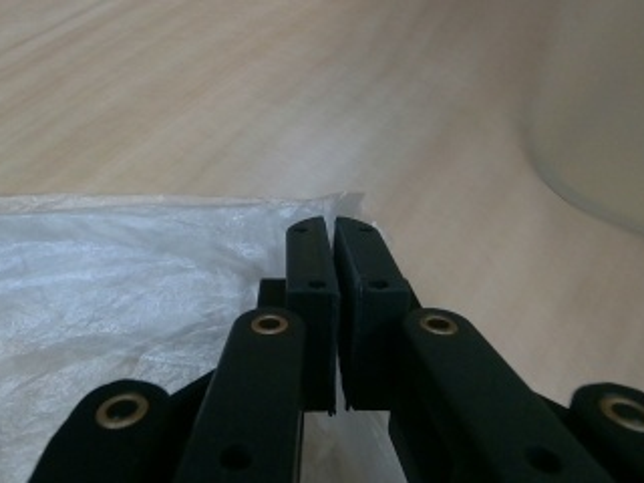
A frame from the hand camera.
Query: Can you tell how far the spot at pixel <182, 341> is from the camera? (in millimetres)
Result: approximately 92 mm
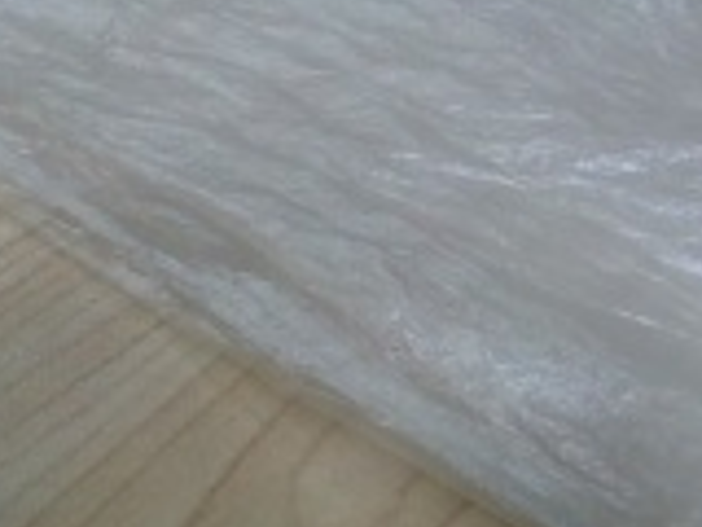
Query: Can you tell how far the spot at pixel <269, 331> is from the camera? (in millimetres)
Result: approximately 115 mm
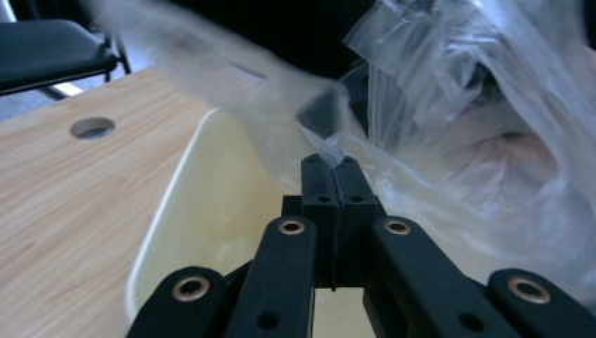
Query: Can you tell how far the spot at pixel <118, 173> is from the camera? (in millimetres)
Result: approximately 337 mm
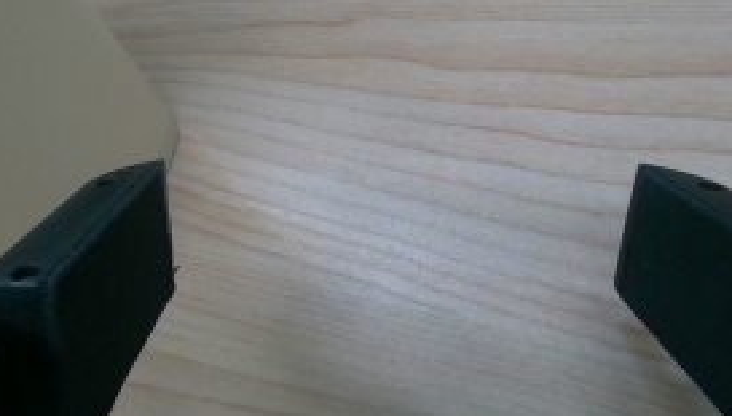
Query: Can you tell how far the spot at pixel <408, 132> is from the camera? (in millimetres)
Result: approximately 152 mm
